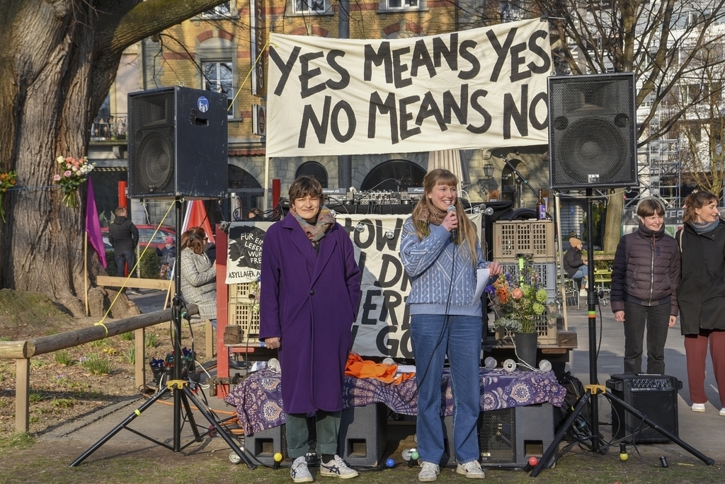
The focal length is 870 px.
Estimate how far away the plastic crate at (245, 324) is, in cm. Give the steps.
Endpoints: (243, 302), (243, 342)
Physical size ≈ 33.6 cm
Apparent size = 342 − 302 = 40 px
Depth = focal length × physical size ÷ apparent size = 870 × 33.6 ÷ 40 = 730.8 cm
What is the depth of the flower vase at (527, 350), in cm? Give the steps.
Endpoints: (534, 331), (534, 368)
Physical size ≈ 28.0 cm
Apparent size = 368 − 331 = 37 px
Depth = focal length × physical size ÷ apparent size = 870 × 28.0 ÷ 37 = 658.4 cm
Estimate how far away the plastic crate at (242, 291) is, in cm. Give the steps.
Endpoints: (228, 297), (253, 297)
Physical size ≈ 21.4 cm
Apparent size = 253 − 228 = 25 px
Depth = focal length × physical size ÷ apparent size = 870 × 21.4 ÷ 25 = 744.7 cm
